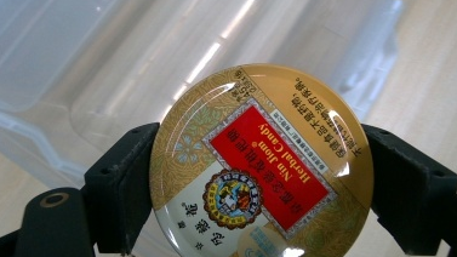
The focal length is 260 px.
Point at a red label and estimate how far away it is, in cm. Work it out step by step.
Position in the image: (249, 144)
Edge pixels: (231, 123), (307, 212)
Apparent size = sqrt((307 - 231)**2 + (212 - 123)**2) = 117 px
Actual size ~ 3.4 cm
Depth = focal length * actual size / apparent size = 260 * 3.4 / 117 = 7.6 cm
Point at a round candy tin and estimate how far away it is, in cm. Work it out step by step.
Position in the image: (262, 177)
Edge pixels: (150, 165), (371, 165)
Apparent size = 371 - 150 = 221 px
Actual size ~ 6.6 cm
Depth = focal length * actual size / apparent size = 260 * 6.6 / 221 = 7.8 cm
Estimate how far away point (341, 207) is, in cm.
7.7
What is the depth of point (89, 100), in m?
0.242
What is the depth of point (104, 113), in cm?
24.0
